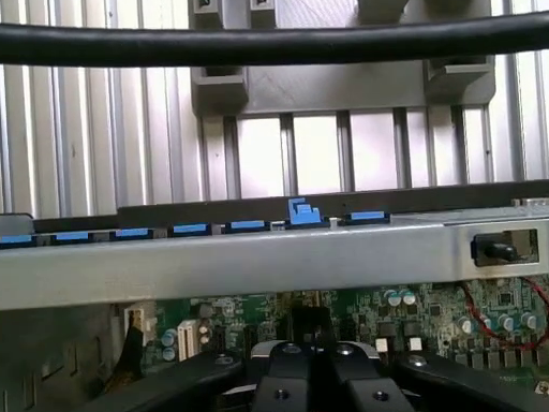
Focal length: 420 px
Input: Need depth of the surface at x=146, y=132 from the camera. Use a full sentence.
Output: The camera is separated from the surface at x=146, y=132 by 0.298 m.
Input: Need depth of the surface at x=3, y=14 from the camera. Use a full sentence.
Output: The camera is separated from the surface at x=3, y=14 by 0.299 m.
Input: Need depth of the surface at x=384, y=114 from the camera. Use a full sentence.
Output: The camera is separated from the surface at x=384, y=114 by 0.296 m.
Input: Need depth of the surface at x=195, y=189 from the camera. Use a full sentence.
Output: The camera is separated from the surface at x=195, y=189 by 0.295 m.
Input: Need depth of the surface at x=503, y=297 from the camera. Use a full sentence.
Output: The camera is separated from the surface at x=503, y=297 by 0.269 m.
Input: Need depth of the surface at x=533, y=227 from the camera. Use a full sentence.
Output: The camera is separated from the surface at x=533, y=227 by 0.122 m.
